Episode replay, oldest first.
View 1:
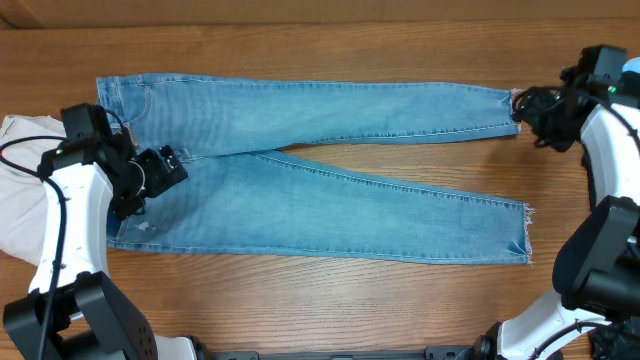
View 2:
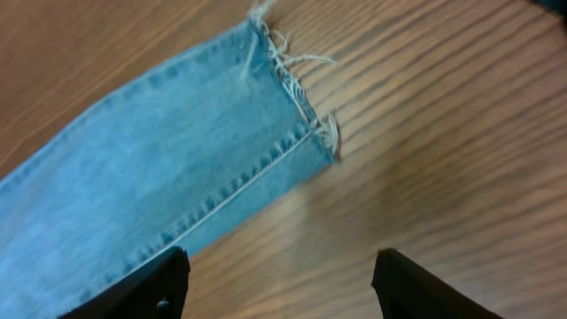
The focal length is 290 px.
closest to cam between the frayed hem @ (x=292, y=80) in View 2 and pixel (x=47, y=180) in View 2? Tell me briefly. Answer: The frayed hem @ (x=292, y=80) in View 2 is the nearer one.
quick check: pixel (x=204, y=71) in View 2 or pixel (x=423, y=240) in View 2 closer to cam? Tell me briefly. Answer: Pixel (x=423, y=240) in View 2 is the nearer one.
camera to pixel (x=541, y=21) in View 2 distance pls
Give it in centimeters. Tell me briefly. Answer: 16.0 cm or so.
